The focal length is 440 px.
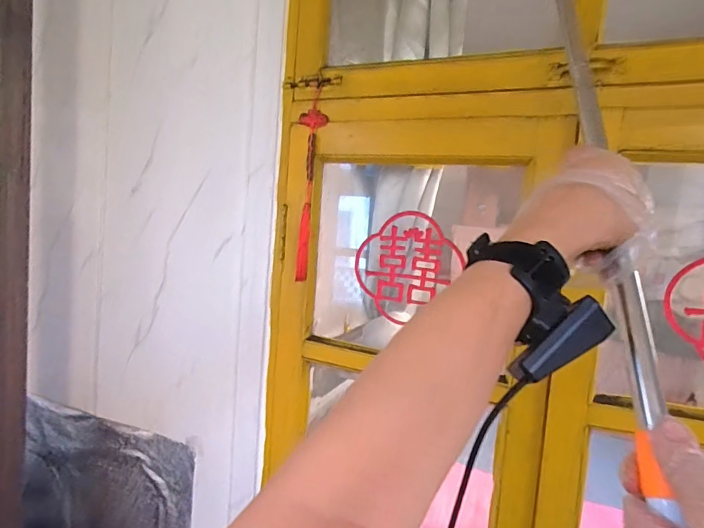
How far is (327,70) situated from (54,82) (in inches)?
29.53

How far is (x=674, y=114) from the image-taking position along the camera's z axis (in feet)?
1.855

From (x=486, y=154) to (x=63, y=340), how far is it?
113.6 cm

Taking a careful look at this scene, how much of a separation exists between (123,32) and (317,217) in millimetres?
666

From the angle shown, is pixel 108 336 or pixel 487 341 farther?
pixel 108 336

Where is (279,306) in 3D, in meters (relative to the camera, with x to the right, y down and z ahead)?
(-0.140, 0.083, 0.858)

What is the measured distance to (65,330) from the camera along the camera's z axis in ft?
3.800

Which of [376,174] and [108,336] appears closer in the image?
[376,174]

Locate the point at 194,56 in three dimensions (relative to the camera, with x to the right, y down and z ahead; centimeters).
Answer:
(-33.3, -43.9, 93.7)

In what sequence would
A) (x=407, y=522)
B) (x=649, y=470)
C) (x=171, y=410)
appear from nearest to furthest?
(x=407, y=522) → (x=649, y=470) → (x=171, y=410)

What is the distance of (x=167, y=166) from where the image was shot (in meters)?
0.977

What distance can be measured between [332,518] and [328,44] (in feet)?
2.725

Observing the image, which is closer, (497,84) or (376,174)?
(497,84)

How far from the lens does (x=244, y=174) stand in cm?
87.9

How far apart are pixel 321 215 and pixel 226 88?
1.073 ft

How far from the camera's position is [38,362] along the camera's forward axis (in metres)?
1.168

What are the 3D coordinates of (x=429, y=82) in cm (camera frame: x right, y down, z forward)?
(13.2, -30.8, 75.1)

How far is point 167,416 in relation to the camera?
99.9 centimetres

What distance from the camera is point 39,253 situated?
113.2cm

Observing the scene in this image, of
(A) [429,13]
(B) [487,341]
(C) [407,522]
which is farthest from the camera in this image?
(A) [429,13]

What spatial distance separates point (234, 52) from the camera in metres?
0.886

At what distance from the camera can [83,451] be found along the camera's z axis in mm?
1099

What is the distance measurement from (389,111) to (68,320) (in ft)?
3.219
